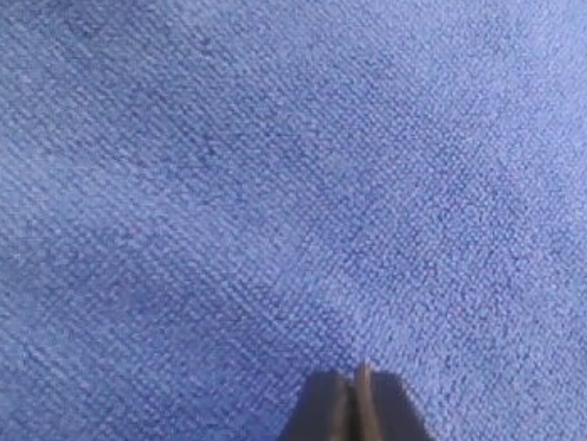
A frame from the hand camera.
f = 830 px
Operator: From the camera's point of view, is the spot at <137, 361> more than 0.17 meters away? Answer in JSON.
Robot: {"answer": false}
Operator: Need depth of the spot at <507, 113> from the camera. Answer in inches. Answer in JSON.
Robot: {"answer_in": 5.6}
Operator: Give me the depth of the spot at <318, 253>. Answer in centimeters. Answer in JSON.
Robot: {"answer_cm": 12.7}
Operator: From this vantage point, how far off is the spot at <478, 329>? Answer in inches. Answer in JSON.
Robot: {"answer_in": 5.3}
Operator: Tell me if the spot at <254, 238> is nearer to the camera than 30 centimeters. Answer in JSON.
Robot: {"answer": true}
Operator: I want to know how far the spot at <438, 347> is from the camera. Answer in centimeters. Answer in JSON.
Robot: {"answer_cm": 13.1}
